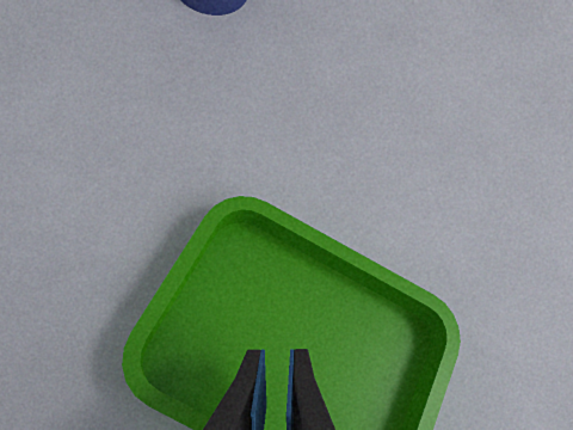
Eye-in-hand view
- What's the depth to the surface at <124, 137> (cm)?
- 23.8 cm
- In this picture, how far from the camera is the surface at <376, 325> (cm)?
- 22.7 cm
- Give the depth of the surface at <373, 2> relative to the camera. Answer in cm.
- 29.5 cm
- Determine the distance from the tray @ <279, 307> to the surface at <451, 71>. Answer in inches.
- 6.6 in
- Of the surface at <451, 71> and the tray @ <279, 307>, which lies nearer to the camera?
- The tray @ <279, 307>
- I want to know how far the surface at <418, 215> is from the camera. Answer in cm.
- 25.3 cm
